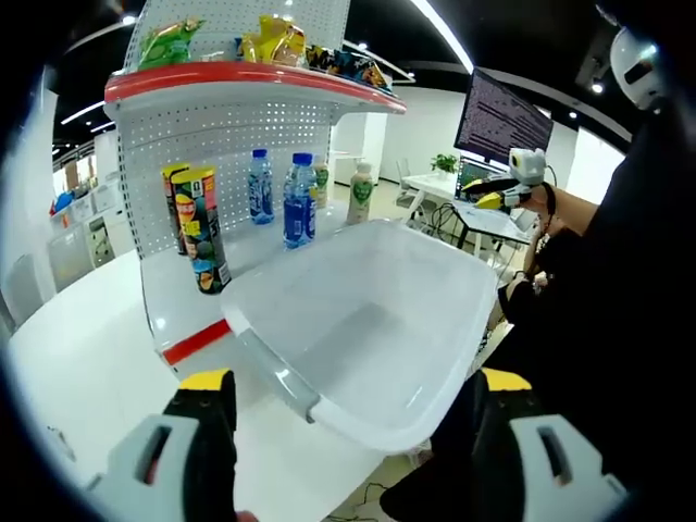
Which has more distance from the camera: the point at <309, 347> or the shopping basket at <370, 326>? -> The shopping basket at <370, 326>
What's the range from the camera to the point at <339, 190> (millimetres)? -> 4304 millimetres
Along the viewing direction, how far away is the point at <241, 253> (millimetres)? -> 468 millimetres
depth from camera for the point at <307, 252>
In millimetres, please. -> 395 millimetres
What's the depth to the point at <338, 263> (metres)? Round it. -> 0.47 metres
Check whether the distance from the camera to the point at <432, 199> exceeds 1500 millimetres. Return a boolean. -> True
